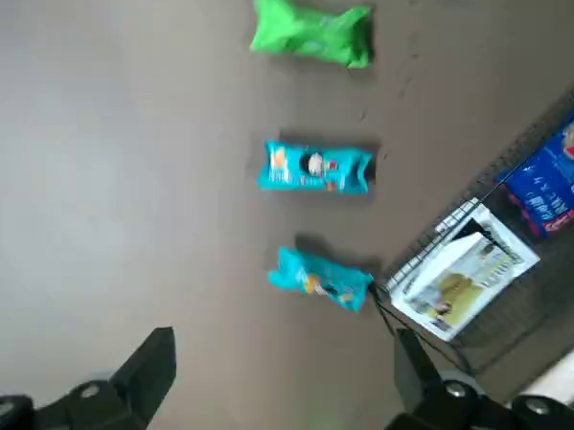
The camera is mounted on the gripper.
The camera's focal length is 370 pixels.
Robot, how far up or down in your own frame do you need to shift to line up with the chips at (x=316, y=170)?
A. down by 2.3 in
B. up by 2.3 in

B

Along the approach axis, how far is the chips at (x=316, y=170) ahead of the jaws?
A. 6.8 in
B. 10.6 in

B

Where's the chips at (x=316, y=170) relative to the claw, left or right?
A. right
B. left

A

